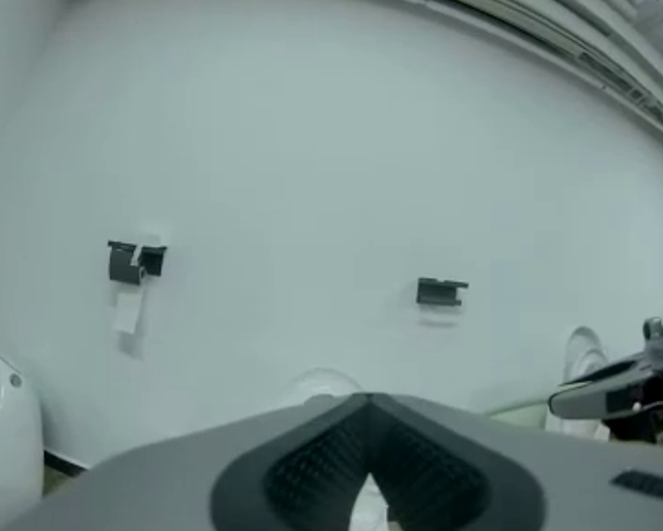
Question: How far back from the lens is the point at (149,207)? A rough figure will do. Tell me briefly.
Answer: It's 0.97 meters away.

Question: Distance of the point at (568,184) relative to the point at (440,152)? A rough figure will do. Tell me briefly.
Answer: Looks like 0.82 meters.

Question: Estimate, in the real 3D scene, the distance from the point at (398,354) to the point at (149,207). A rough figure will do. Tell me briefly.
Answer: Around 1.11 meters, point to point.

